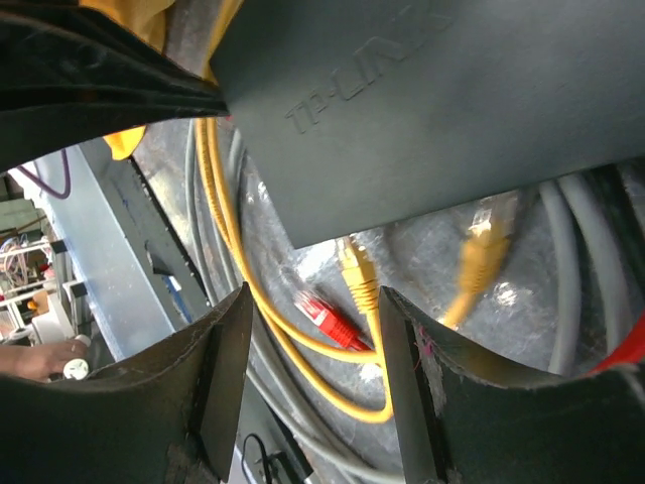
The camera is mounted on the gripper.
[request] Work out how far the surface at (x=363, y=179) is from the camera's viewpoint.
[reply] 14.0 cm
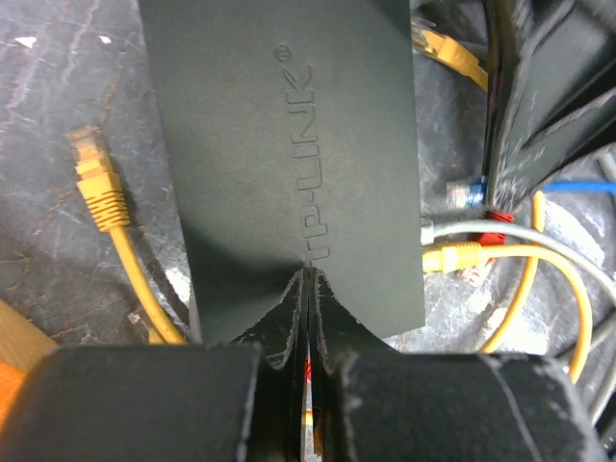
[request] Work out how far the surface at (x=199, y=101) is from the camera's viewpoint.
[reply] 13.1 cm
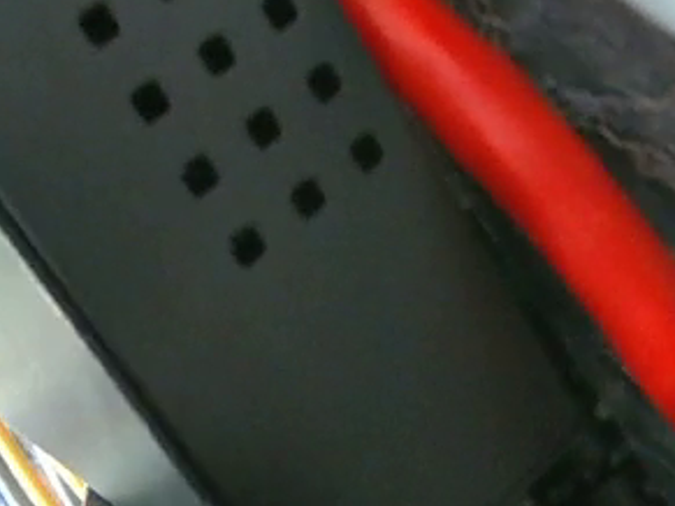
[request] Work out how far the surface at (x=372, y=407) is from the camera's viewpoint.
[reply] 6.8 cm
